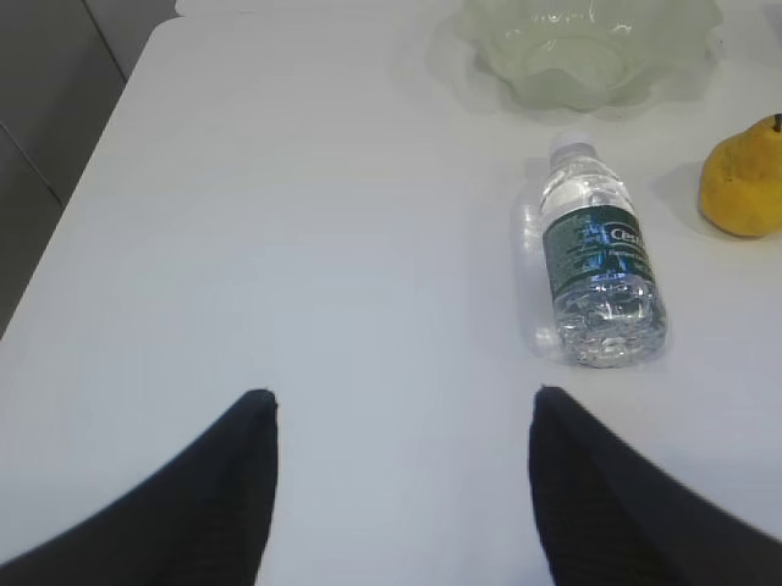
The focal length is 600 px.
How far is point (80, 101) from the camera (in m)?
0.809
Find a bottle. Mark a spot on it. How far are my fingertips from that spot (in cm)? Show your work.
Where the fingertips would meet: at (402, 431), depth: about 12.0 cm
Bottle: at (609, 310), depth: about 32.6 cm
Forward = object depth - fingertip depth = 32.6 - 12.0 = 20.6 cm
Right of the fingertips: about 11.6 cm
Down from the fingertips: about -1.2 cm
Distance = sqrt(forward^2 + right^2 + down^2) = sqrt(20.6^2 + 11.6^2 + (-1.2)^2) = 23.7 cm
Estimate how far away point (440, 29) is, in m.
0.604
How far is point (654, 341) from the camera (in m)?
0.337
